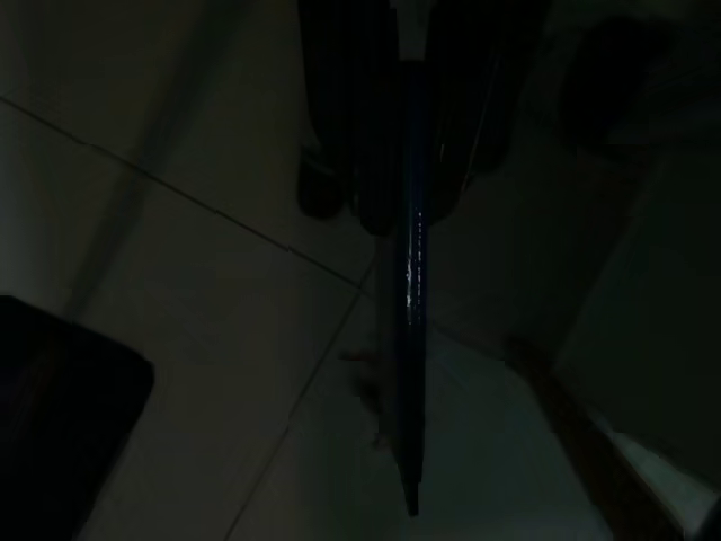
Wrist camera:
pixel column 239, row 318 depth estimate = 661 millimetres.
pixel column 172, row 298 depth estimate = 646 millimetres.
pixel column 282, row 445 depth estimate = 706 millimetres.
